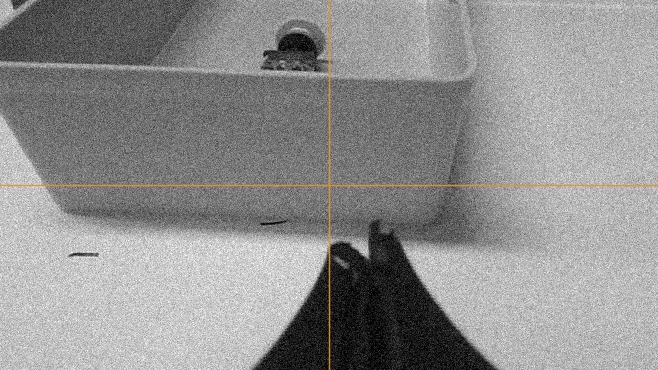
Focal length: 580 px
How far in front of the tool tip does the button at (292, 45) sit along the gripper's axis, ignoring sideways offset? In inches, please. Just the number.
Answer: 12.5
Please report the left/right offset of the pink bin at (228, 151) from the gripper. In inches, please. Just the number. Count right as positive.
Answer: -2.7
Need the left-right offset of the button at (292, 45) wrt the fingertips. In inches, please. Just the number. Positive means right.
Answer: -2.0
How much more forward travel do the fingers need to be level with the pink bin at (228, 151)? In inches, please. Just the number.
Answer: 6.7
